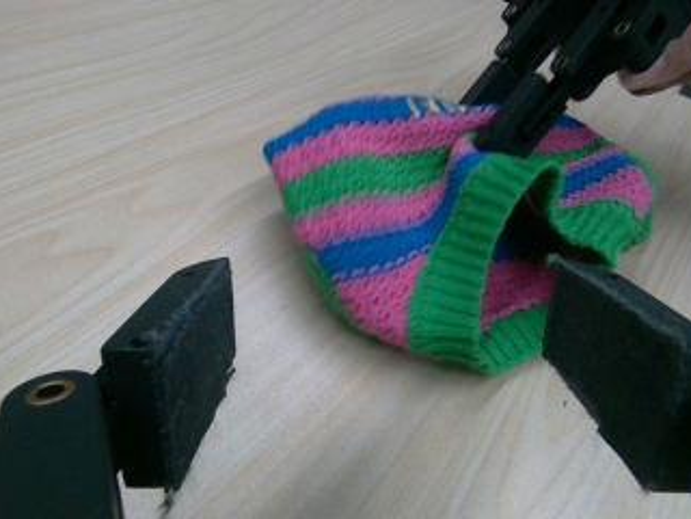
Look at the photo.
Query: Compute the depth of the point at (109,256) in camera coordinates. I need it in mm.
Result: About 182 millimetres.
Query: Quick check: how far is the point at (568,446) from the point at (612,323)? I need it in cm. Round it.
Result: About 10 centimetres.
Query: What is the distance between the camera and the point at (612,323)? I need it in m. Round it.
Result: About 0.08 metres.
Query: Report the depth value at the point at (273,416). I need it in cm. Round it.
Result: About 15 centimetres.
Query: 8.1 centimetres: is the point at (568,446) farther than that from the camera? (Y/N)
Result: Y.
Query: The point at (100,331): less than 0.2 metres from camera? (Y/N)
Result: Y.
